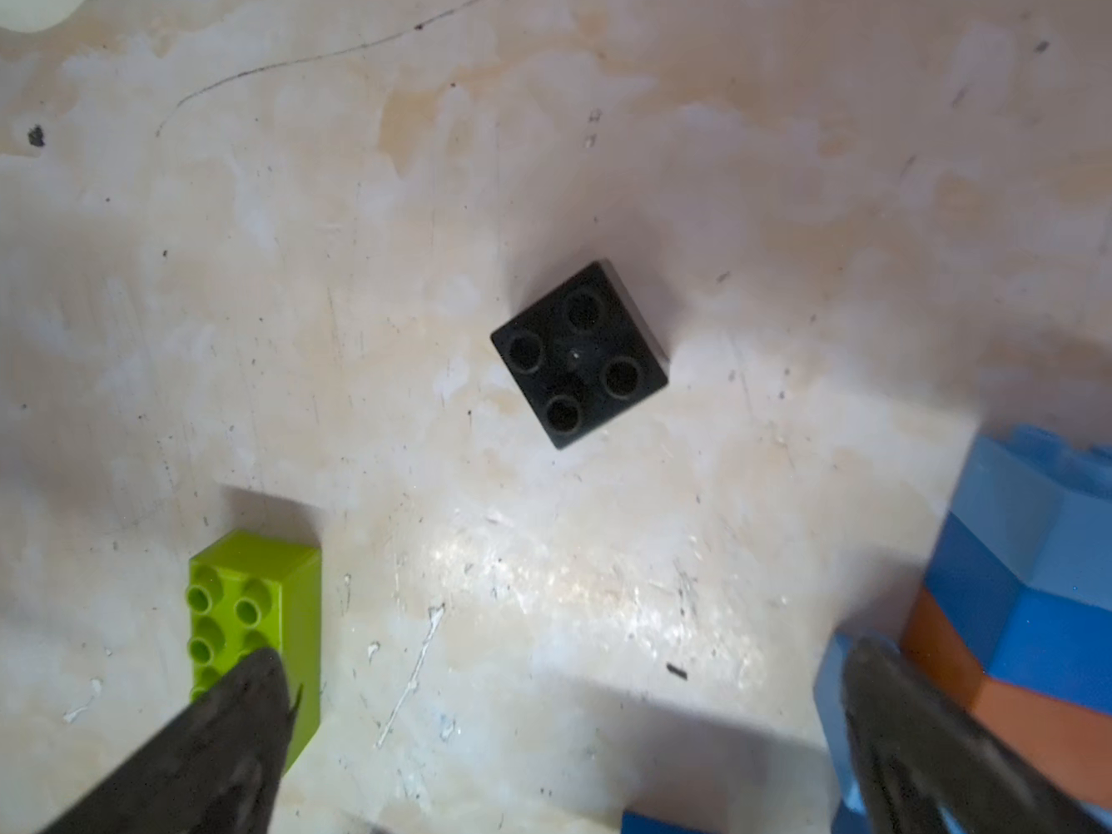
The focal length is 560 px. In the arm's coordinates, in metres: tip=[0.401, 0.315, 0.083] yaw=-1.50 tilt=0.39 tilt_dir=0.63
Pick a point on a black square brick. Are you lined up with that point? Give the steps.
Black square brick: at (581, 355)
Going straight down, the gripper lands at: (613, 515)
Offset right in the picture ≈ -0.005 m
Offset up in the picture ≈ 0.044 m
Picture right, in the arm's axes = (cos(yaw), sin(yaw)) = (cos(-1.50), sin(-1.50)) = (0.071, -0.997)
Picture up, in the arm's axes = (-sin(yaw), cos(yaw)) = (0.997, 0.071)
Move = offset right × picture right + offset up × picture up = -0.005 × (0.071, -0.997) + 0.044 × (0.997, 0.071) = (0.044, 0.008) m
Goal = tip + move = (0.401, 0.315) + (0.044, 0.008) = (0.445, 0.323) m
Length of the move = √(0.044² + 0.008²) = 0.045 m
Lined up (within 0.02 m)? 0.045 ≥ 0.02, so no
